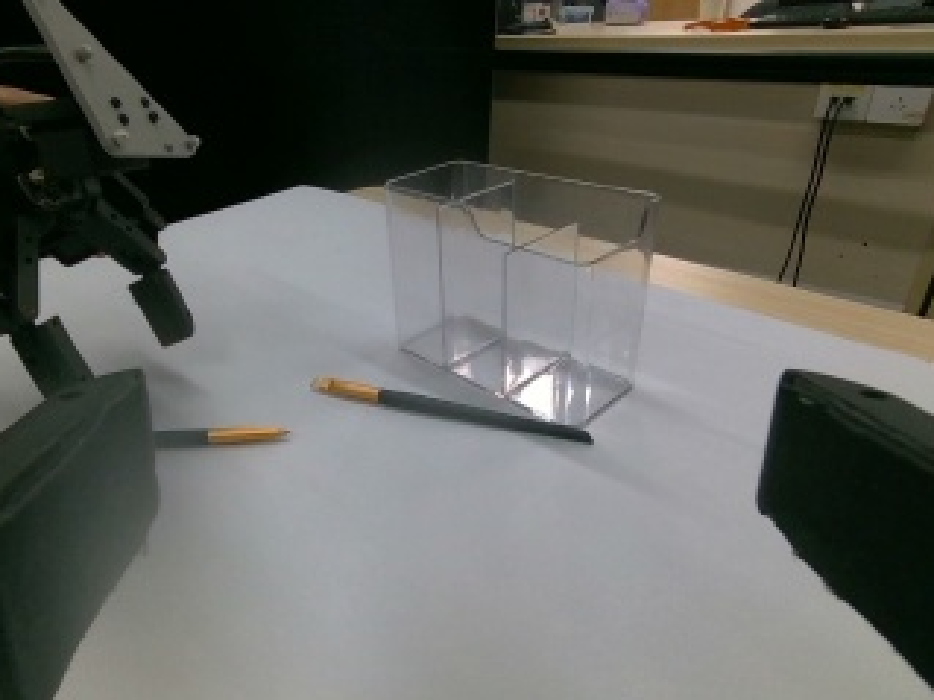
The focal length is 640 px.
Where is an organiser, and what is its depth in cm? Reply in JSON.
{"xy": [519, 247], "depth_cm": 28.0}
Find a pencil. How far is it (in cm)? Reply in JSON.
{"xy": [344, 388], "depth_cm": 33.9}
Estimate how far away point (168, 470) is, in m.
0.298
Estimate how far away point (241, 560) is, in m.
0.246
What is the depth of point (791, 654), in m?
0.196
